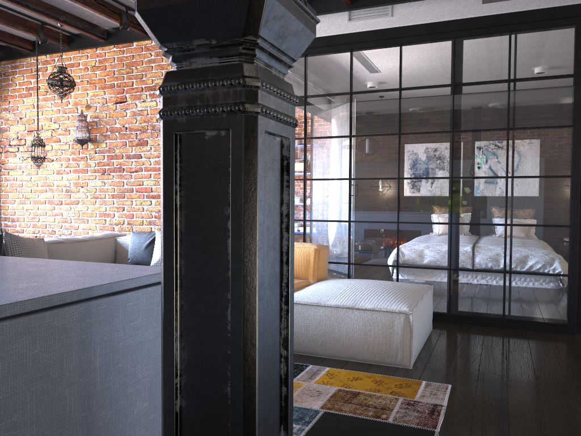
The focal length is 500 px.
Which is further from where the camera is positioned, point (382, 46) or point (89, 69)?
point (89, 69)

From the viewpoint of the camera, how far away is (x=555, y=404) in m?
2.47

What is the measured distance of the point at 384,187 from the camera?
4.32 meters

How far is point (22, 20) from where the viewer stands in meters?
4.81

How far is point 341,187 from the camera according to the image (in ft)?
14.7

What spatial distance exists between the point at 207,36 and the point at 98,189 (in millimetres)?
5013

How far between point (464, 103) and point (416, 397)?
2.51 m

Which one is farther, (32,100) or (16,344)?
(32,100)

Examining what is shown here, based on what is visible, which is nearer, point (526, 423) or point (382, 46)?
point (526, 423)

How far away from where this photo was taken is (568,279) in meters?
3.80

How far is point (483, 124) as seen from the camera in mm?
3998

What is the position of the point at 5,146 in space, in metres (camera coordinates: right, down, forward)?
(-3.28, -0.87, 5.80)

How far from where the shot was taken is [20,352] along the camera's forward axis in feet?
2.31

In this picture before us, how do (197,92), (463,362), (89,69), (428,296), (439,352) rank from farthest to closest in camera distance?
(89,69) → (428,296) → (439,352) → (463,362) → (197,92)

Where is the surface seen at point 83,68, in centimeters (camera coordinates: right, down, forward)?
(-219, -161, 531)

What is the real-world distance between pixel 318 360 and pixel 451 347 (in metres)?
0.97

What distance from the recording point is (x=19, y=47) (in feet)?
17.6

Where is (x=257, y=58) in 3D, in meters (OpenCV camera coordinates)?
(-0.04, -0.21, 0.66)

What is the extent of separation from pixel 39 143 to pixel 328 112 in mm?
2997

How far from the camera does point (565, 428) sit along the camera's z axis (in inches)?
86.6

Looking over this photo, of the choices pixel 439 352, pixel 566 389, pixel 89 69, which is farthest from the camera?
pixel 89 69

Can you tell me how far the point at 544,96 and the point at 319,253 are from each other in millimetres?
2090

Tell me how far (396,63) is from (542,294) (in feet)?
7.21
